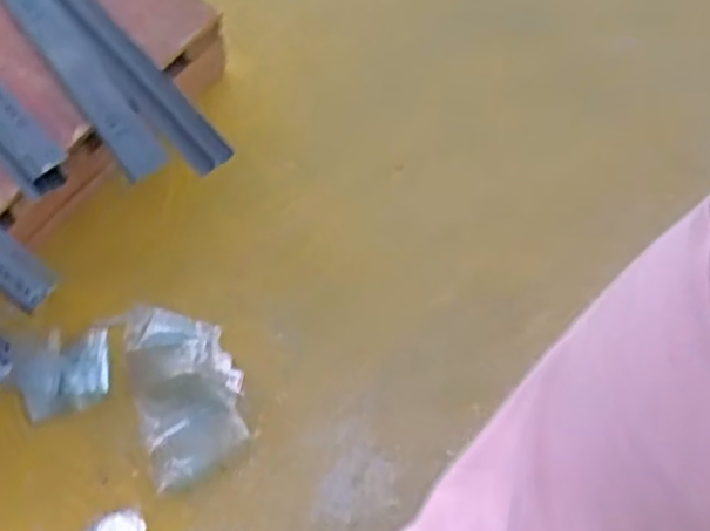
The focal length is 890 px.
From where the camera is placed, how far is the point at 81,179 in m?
1.560

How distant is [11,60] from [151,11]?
0.917ft

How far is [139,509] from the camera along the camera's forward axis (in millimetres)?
1376

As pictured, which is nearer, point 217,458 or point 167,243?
point 217,458

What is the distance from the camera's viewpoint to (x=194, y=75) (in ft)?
5.413

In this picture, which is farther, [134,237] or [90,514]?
[134,237]

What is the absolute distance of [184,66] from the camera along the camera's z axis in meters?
1.648

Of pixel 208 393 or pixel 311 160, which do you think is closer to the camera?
pixel 208 393

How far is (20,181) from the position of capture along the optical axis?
4.701 feet

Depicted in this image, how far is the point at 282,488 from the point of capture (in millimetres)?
1410

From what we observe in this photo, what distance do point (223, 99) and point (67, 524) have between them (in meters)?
0.906

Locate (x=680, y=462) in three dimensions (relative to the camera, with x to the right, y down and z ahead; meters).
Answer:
(0.083, 0.050, 0.229)

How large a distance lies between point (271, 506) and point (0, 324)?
497mm

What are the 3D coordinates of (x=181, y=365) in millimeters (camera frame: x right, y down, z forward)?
(-278, 160, 1423)

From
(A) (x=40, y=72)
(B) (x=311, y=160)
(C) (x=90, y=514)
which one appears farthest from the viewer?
(B) (x=311, y=160)

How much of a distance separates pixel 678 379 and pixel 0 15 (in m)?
1.584

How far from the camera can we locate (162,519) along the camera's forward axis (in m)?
1.374

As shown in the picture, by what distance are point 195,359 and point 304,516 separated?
0.305 metres

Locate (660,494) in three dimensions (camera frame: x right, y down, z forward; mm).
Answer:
(81, 61, 238)

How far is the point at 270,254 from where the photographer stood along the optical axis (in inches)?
72.43

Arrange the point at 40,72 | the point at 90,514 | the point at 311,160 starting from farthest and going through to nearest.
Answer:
the point at 311,160 > the point at 40,72 > the point at 90,514

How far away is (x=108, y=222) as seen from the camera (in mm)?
1625

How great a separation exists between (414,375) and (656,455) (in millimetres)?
1259
